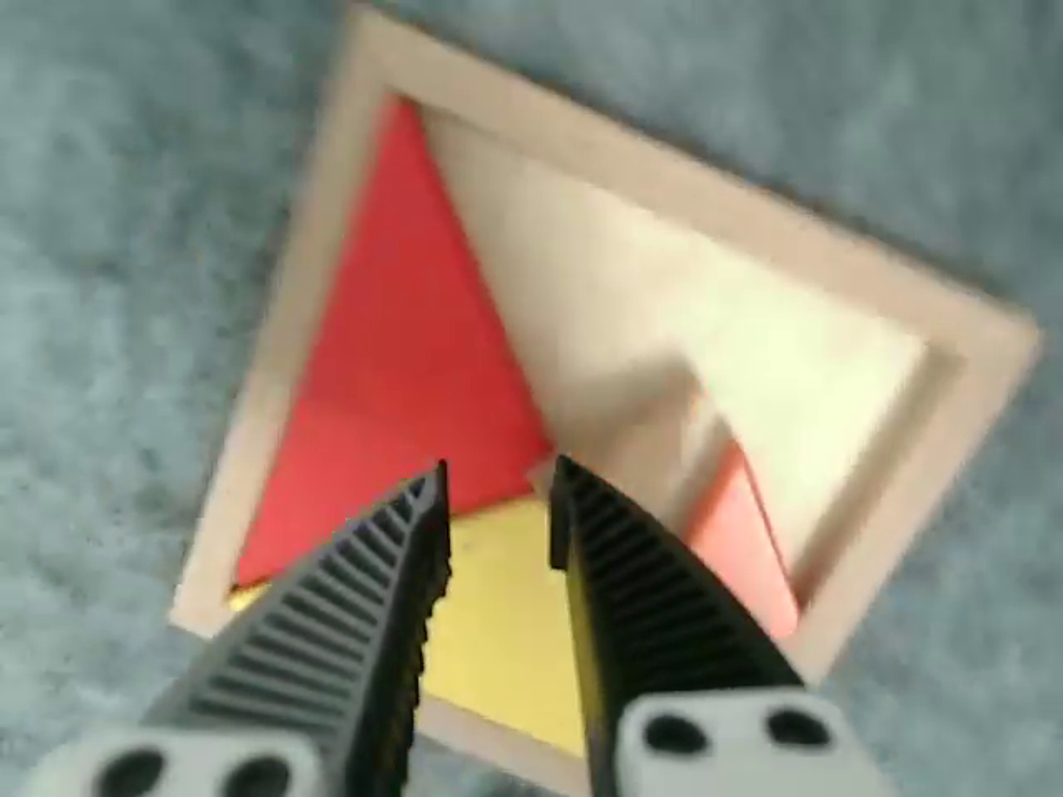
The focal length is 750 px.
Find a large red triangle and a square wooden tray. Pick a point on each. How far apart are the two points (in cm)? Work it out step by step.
Large red triangle: at (407, 324), depth: about 12.8 cm
Square wooden tray: at (665, 175), depth: about 11.8 cm
Difference across the image: about 4.7 cm
Depth difference = 12.8 - 11.8 = 1.0 cm
Total distance = sqrt(difference across the image^2 + depth difference^2) = sqrt(4.7^2 + 1.0^2) = 4.8 cm
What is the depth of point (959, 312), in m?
0.121
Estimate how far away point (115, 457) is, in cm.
14.9
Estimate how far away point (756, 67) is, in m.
0.120
